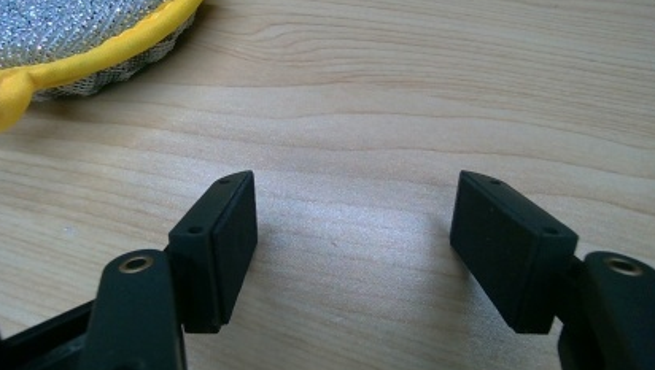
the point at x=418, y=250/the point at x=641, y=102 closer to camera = point at x=418, y=250
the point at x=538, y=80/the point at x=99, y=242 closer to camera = point at x=99, y=242
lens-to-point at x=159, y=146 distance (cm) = 12
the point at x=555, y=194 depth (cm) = 12
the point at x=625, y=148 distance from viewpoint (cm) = 13
